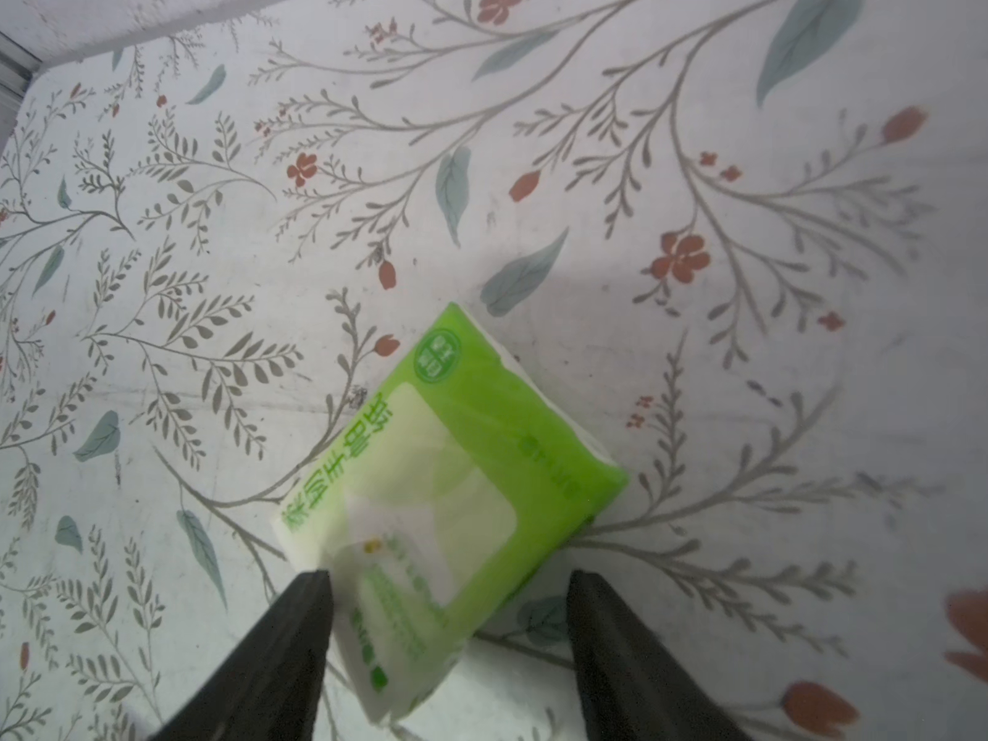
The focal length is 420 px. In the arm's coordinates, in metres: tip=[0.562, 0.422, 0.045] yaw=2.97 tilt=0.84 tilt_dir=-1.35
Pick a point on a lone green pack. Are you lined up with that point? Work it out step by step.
Lone green pack: at (457, 462)
Spot straight below the gripper: (449, 599)
Gap right in the picture ~ 0.008 m
Gap up in the picture ~ 0.028 m
Picture right, in the arm's axes = (cos(yaw), sin(yaw)) = (cos(2.97), sin(2.97)) = (-0.985, 0.171)
Picture up, in the arm's axes = (-sin(yaw), cos(yaw)) = (-0.171, -0.985)
Move = gap right * picture right + gap up * picture up = 0.008 * (-0.985, 0.171) + 0.028 * (-0.171, -0.985) = (-0.013, -0.026) m
Goal = tip + move = (0.562, 0.422) + (-0.013, -0.026) = (0.549, 0.396) m
Length of the move = sqrt((-0.013)**2 + (-0.026)**2) = 0.029 m
Lined up (within 0.02 m)? 0.029 >= 0.02, so no
